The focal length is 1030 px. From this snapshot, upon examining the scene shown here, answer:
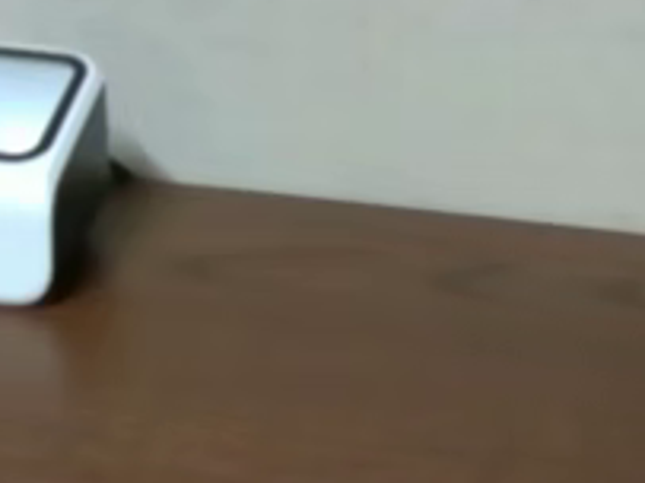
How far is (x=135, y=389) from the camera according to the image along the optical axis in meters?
0.429

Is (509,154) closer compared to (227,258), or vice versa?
(227,258)

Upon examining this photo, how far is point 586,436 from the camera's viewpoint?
40.3 centimetres

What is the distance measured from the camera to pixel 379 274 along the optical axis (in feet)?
1.731

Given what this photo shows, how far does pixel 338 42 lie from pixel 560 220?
15.9 centimetres

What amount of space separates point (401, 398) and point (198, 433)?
0.278ft

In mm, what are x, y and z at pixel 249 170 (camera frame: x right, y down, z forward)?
(-40, -39, 607)

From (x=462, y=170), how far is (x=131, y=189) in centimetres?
18.8

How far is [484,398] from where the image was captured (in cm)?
42.6

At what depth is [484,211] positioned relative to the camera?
59.4cm

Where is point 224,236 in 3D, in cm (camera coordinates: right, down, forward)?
(-5.0, -0.1, 55.9)

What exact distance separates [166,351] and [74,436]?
0.068 m

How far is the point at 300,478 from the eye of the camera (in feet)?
1.238

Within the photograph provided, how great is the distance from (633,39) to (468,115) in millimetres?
96

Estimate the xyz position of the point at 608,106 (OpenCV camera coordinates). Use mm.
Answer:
(156, -73, 559)

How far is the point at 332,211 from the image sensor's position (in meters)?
0.594

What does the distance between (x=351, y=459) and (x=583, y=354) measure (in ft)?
0.442

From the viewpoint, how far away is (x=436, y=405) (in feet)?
1.388

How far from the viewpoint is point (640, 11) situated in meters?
0.537
